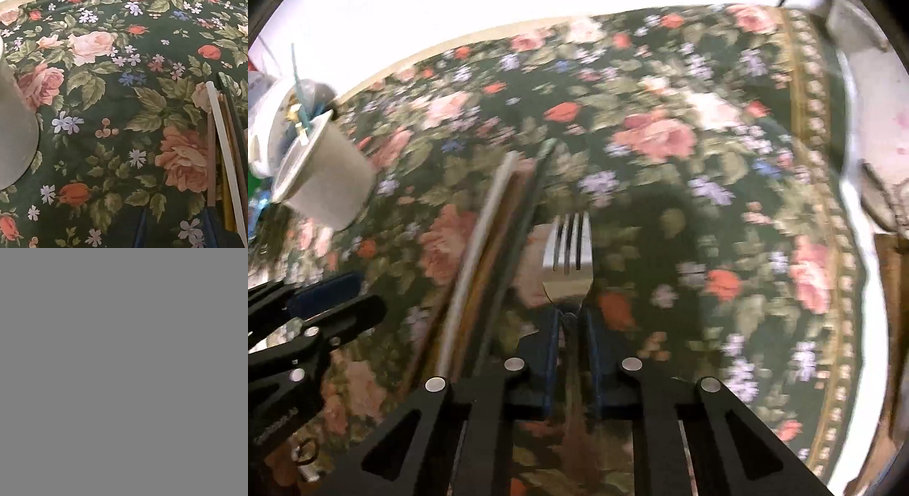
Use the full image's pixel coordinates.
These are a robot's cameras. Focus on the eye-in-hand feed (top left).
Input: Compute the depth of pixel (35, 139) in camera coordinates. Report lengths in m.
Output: about 0.174m
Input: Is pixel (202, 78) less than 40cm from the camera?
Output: yes
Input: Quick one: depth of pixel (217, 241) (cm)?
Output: about 7.6cm
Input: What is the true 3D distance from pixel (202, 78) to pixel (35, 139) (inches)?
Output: about 6.5in
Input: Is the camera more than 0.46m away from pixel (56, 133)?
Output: no
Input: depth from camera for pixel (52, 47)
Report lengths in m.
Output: about 0.242m
